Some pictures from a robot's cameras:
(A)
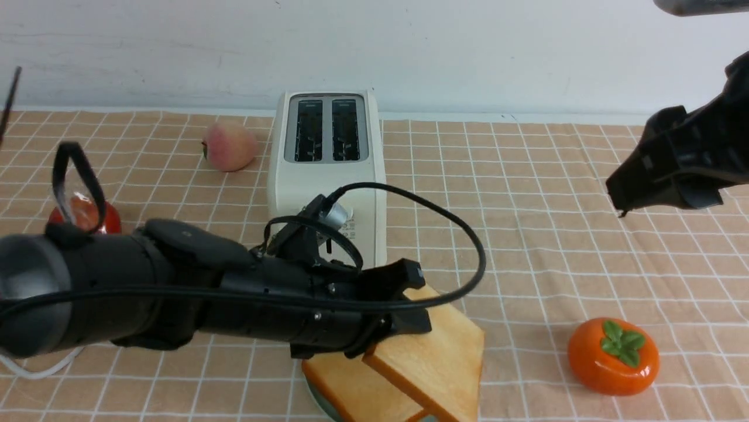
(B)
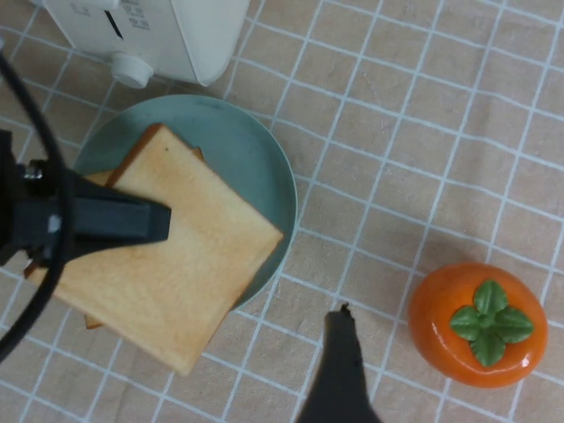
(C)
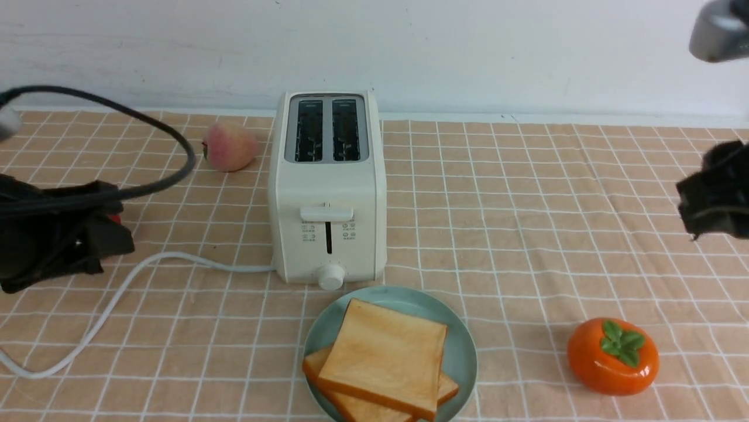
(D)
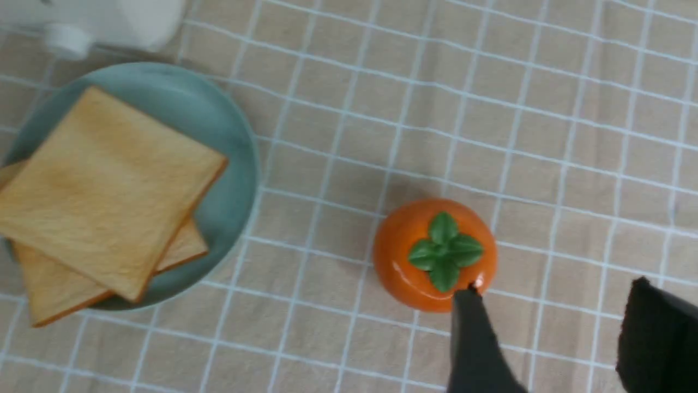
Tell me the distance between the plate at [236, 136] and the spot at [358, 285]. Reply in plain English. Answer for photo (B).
In the real scene, the plate at [236, 136] and the spot at [358, 285] are separated by 15.6 cm, point to point.
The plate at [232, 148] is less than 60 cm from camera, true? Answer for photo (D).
Yes
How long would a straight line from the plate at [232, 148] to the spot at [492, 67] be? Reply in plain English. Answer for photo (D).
Measured in 3D, the distance from the plate at [232, 148] to the spot at [492, 67] is 23.0 cm.
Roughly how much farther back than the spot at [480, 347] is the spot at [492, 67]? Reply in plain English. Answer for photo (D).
From the camera, the spot at [492, 67] is more distant than the spot at [480, 347] by 33.7 cm.
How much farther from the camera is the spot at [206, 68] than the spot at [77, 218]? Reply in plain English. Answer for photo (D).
The offset in depth of the spot at [206, 68] relative to the spot at [77, 218] is 7.5 cm.
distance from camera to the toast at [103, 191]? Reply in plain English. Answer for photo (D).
The scene depth at the toast at [103, 191] is 34.1 cm.
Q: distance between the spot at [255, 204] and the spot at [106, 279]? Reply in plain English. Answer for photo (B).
The spot at [106, 279] lies at a distance from the spot at [255, 204] of about 15.0 cm.
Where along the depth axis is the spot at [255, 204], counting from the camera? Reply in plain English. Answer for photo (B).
The estimated depth of the spot at [255, 204] from the camera is 42.8 cm.
